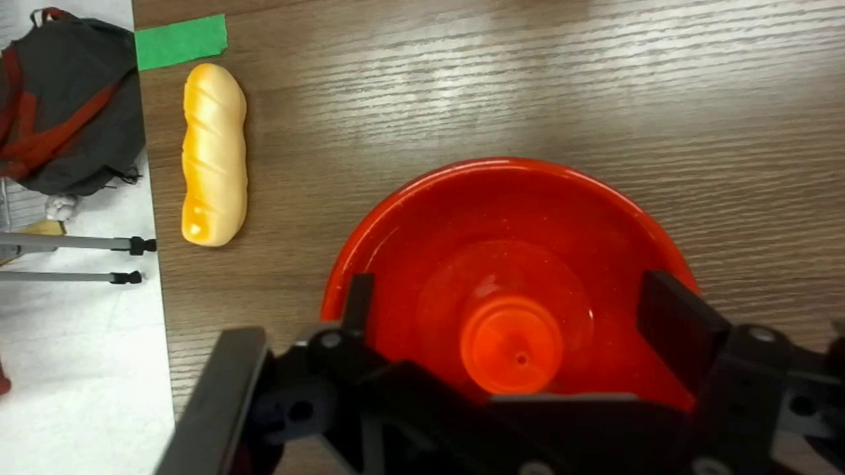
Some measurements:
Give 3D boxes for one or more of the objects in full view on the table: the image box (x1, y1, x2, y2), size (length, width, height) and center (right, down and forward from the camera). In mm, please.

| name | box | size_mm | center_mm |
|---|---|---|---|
| toy bread loaf | [182, 63, 248, 246] | [96, 31, 25] | [-112, -44, 270] |

